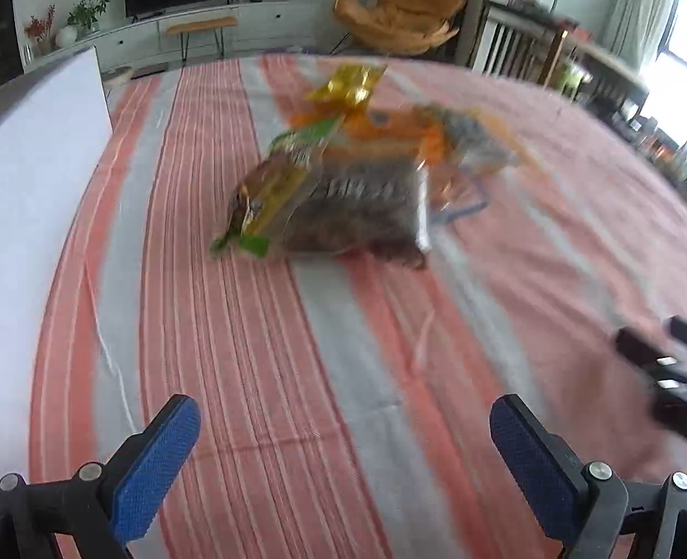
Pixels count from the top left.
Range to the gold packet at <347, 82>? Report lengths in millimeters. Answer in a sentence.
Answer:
The gold packet at <347, 82> lies at roughly 340 millimeters from the camera.
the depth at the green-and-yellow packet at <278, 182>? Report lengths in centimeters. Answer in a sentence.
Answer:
From the lens, the green-and-yellow packet at <278, 182> is about 19.0 centimeters away.
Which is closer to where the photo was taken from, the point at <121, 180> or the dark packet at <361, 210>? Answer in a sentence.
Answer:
Of the point at <121, 180> and the dark packet at <361, 210>, the shallower in depth is the dark packet at <361, 210>.
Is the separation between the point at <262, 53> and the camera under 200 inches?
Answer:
Yes.
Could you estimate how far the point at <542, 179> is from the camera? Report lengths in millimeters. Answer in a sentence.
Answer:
From the viewpoint of this photo, the point at <542, 179> is 293 millimeters away.
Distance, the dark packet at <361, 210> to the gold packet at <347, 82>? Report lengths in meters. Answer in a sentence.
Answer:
The Euclidean distance from the dark packet at <361, 210> to the gold packet at <347, 82> measures 0.242 meters.
